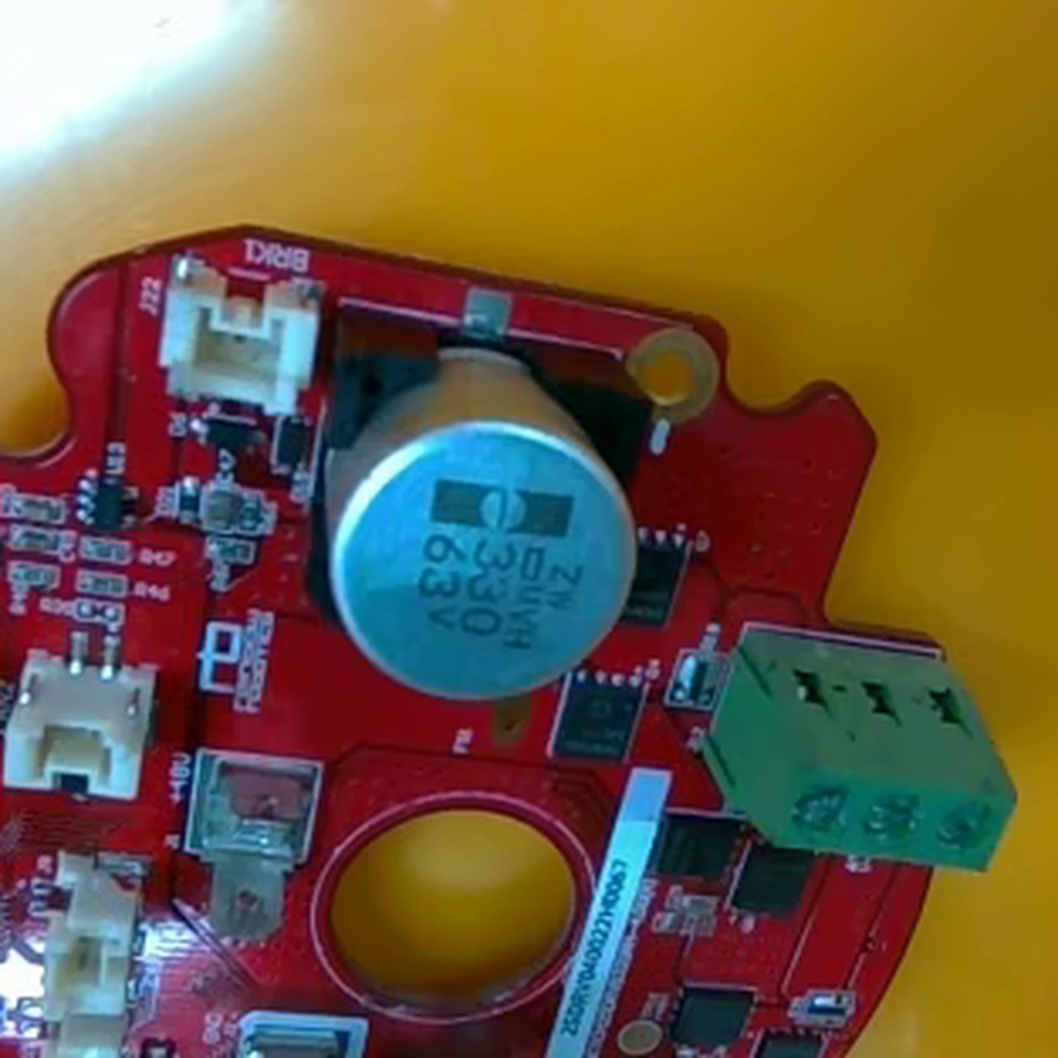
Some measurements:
Prompt: How much distance separates the camera from the white connector @ <207, 343>?
Response: Approx. 7.6 cm.

Prompt: How wide does the small green connector @ <802, 741> measure?
Response: Approx. 1.9 cm.

